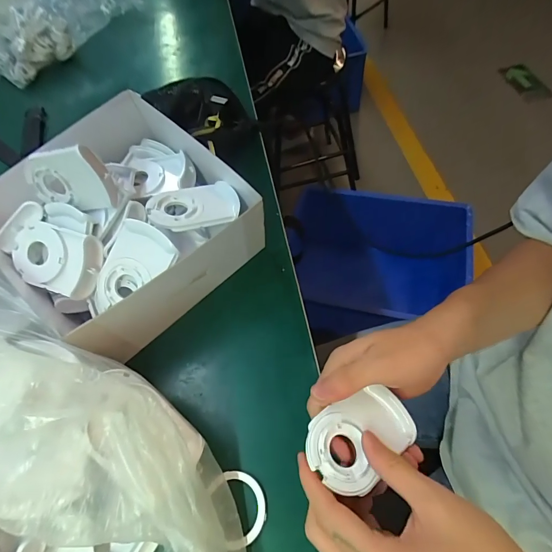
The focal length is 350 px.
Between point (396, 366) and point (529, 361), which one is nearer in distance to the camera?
point (396, 366)

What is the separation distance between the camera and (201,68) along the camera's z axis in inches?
25.65

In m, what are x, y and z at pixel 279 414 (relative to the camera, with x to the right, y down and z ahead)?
(0.003, 0.122, 0.305)

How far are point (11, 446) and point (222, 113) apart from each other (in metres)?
0.44

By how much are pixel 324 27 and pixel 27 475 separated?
106.8cm

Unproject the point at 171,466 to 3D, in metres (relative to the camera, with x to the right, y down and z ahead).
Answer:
(-0.070, 0.128, 0.232)

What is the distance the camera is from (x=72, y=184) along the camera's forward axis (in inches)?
12.26

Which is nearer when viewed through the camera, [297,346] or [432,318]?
[432,318]

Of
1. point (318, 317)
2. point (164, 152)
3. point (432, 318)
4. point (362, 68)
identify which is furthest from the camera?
point (362, 68)

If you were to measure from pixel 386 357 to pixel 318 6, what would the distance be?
97.5 centimetres

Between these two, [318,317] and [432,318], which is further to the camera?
[318,317]

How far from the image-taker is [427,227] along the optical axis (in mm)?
1169

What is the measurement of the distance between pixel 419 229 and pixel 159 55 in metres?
0.92

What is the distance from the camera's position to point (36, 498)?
0.681ft

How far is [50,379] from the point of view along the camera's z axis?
0.23 meters

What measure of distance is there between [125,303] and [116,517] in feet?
0.47

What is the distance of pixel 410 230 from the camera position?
1.19 metres

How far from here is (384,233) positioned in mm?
1212

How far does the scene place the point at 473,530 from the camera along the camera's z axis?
0.631 ft

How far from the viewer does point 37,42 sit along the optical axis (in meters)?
0.59

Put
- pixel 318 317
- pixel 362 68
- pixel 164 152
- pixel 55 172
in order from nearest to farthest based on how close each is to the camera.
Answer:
pixel 55 172 → pixel 164 152 → pixel 318 317 → pixel 362 68

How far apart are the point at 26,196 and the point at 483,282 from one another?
1.470ft

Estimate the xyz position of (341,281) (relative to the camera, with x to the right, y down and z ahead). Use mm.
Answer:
(237, 21, 1243)
